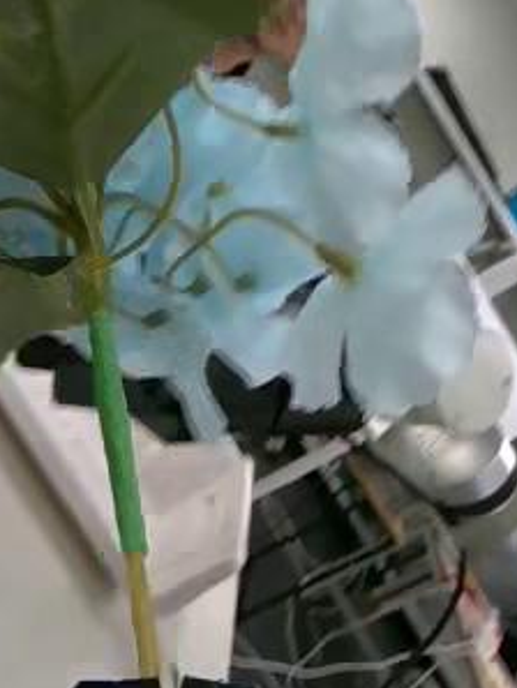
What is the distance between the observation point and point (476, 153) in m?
5.896

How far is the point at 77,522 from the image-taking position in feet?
2.714

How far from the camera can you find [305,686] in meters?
3.684

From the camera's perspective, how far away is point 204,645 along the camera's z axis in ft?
3.263

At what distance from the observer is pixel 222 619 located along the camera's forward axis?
109.0 cm

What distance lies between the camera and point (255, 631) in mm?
3514

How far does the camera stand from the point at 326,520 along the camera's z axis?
15.662 feet

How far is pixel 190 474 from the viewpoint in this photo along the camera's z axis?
106.0cm
